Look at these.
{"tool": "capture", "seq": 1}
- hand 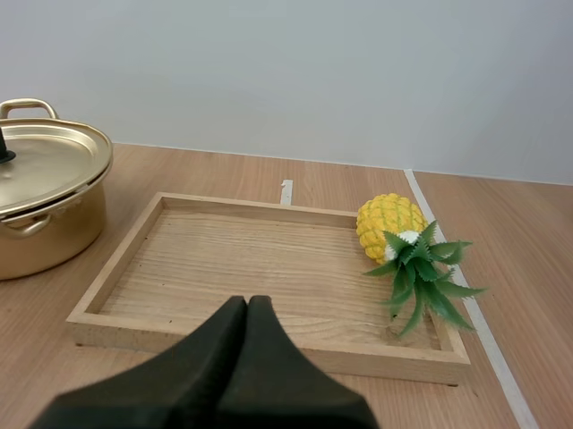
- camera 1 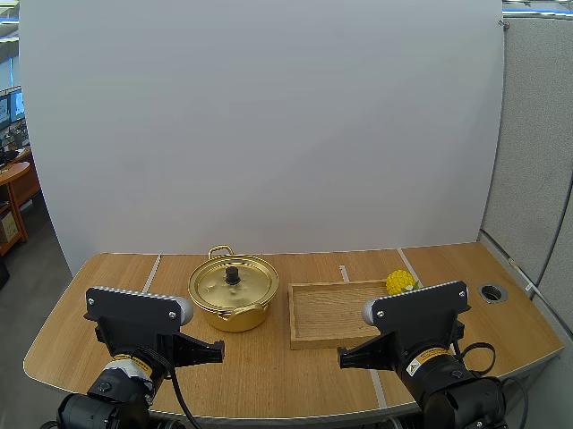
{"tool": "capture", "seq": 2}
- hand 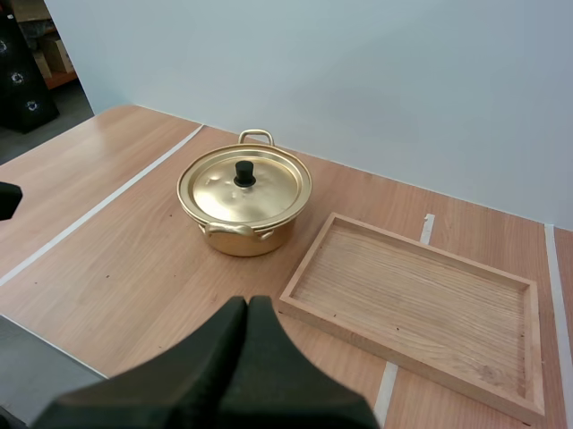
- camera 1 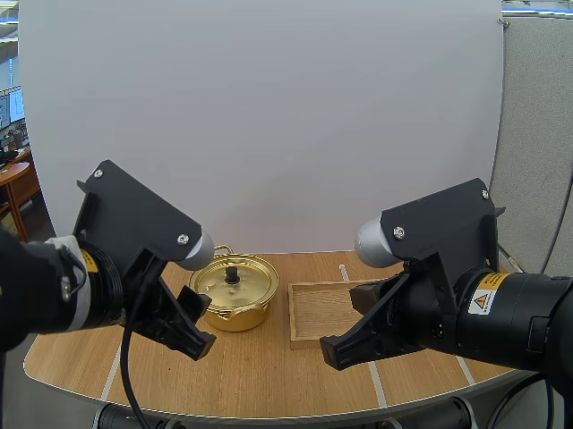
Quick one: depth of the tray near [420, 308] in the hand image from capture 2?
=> 39.1 centimetres
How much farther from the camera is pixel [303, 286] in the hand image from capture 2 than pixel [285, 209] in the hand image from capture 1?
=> 6.6 centimetres
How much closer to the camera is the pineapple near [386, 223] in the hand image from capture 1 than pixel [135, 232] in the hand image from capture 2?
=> 20.0 centimetres
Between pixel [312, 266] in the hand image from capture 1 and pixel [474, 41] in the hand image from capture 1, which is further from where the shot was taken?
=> pixel [474, 41] in the hand image from capture 1
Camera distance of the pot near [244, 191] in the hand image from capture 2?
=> 42.5 centimetres
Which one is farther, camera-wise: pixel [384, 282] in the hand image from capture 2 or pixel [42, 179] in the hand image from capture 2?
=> pixel [42, 179] in the hand image from capture 2
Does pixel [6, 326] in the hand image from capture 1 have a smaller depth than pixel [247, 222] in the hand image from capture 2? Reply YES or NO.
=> YES
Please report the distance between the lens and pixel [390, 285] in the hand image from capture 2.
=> 41.3 centimetres
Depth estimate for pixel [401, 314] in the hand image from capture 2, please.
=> 38.6 centimetres
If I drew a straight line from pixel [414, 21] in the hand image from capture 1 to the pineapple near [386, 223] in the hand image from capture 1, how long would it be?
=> 25.0 centimetres
